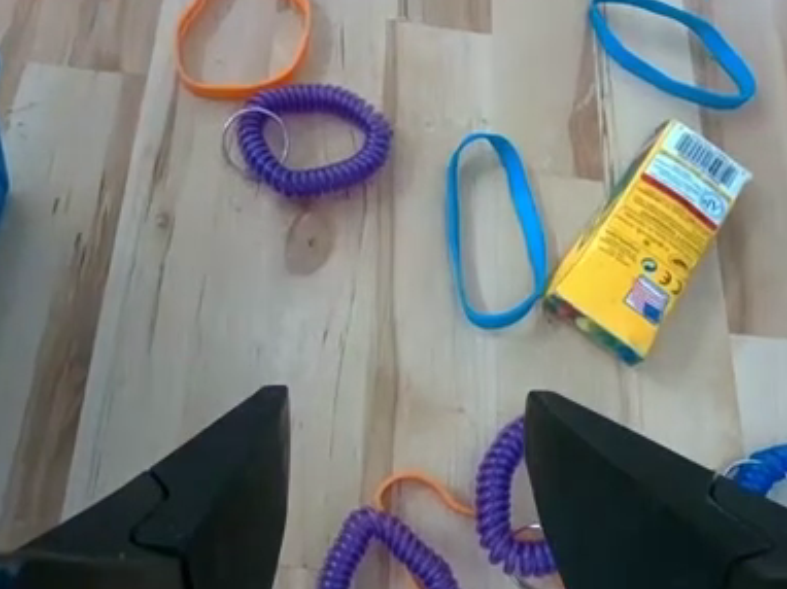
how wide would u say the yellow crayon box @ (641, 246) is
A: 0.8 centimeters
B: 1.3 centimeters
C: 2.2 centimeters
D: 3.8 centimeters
D
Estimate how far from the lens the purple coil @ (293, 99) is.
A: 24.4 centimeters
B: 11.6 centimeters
A
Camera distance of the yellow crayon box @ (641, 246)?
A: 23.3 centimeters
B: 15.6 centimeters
A
